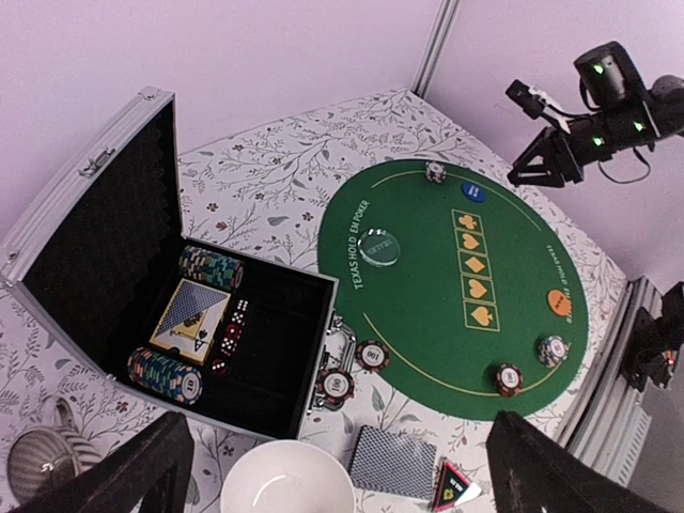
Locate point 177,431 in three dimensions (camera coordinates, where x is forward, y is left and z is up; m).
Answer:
(0.086, 0.045, -0.050)

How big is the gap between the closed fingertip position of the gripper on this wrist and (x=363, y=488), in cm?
27.8

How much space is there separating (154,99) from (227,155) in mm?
326

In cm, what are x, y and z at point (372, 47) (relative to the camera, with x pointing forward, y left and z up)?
(68.2, -7.0, 42.9)

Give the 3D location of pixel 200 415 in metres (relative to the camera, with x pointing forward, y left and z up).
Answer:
(0.317, 0.136, -0.160)

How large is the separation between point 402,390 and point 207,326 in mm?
233

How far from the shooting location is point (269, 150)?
2.004ft

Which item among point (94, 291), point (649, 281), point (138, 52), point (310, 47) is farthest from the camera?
point (649, 281)

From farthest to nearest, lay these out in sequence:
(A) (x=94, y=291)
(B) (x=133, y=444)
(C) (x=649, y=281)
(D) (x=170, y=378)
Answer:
(C) (x=649, y=281) > (D) (x=170, y=378) > (A) (x=94, y=291) > (B) (x=133, y=444)

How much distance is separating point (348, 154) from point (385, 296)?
0.291m

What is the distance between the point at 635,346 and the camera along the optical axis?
49.8cm

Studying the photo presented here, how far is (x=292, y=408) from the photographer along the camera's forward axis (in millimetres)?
348

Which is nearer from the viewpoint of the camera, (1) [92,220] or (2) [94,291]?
(1) [92,220]

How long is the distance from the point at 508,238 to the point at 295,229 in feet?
1.203

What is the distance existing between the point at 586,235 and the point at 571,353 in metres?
0.319

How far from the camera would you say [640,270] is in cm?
62.9

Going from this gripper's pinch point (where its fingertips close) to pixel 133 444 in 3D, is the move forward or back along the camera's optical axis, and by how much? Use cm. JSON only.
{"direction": "back", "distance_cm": 2.4}

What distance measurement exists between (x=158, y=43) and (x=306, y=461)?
1.740 feet

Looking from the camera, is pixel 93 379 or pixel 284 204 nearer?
pixel 93 379

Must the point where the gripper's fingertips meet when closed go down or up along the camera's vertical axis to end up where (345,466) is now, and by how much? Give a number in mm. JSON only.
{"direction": "down", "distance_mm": 174}

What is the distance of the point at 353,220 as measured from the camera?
54.5cm

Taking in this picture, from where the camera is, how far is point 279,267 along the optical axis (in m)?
0.436

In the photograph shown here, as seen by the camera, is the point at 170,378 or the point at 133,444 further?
the point at 170,378

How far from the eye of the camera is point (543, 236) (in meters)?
0.620

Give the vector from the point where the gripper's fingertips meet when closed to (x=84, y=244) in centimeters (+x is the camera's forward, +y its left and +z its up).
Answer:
(14.1, 19.7, 5.8)

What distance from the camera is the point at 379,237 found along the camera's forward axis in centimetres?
52.9

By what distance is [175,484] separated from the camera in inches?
3.14
